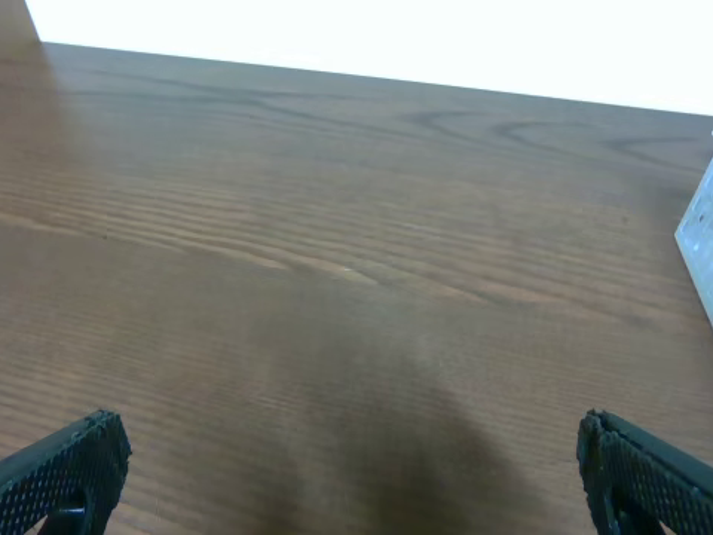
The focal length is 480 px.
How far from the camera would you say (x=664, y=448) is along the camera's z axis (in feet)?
0.25

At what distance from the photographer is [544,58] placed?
0.54 m

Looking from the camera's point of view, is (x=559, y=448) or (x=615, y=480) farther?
(x=559, y=448)

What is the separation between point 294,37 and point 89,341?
0.44 metres

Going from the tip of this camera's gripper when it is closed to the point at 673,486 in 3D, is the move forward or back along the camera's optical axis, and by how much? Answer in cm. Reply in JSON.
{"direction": "back", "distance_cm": 2.6}

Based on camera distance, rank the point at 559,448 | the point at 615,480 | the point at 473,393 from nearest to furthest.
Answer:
the point at 615,480, the point at 559,448, the point at 473,393

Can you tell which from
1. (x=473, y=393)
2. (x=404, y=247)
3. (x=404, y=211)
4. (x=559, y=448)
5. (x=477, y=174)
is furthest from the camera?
(x=477, y=174)

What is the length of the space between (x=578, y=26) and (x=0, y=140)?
1.941ft

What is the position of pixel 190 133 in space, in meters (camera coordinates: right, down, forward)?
(-0.162, -0.131, 0.467)

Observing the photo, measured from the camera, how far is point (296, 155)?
1.458 feet

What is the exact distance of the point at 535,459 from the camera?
0.793 ft

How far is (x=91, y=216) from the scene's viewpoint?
0.37 m

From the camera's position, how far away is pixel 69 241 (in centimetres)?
34.5

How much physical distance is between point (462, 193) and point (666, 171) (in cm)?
20.4

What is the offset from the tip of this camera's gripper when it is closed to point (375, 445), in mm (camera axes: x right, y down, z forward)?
(12, 56, 148)

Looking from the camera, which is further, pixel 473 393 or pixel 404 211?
pixel 404 211

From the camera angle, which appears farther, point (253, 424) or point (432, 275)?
point (432, 275)

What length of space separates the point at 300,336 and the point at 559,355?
0.509ft

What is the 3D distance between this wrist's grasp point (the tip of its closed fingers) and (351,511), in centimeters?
14.6

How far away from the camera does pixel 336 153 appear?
1.475ft

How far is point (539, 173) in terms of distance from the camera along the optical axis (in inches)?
17.29

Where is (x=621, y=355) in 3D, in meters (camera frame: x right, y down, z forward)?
(0.159, 0.053, 0.291)

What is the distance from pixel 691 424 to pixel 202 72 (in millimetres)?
581

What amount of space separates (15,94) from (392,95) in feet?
1.37

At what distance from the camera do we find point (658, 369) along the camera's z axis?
28.5 centimetres

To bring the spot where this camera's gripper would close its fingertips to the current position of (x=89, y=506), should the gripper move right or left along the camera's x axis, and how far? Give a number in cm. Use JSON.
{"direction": "left", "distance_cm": 4.4}

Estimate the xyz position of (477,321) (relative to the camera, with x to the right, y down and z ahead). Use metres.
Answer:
(0.076, 0.034, 0.307)
